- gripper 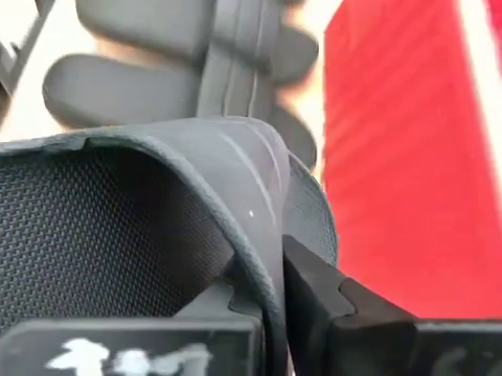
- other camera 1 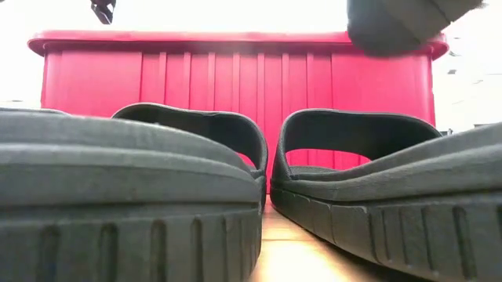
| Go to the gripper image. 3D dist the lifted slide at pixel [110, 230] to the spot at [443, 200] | 7.2in |
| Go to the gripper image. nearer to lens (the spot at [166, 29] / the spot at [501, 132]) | the spot at [501, 132] |
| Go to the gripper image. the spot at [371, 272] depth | 10.0in |
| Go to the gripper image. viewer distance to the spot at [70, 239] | 4.4in |
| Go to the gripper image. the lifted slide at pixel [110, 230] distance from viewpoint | 4.7in |
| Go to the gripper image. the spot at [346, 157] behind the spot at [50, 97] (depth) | 1.9in |
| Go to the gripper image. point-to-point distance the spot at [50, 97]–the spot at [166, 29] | 5.9in |
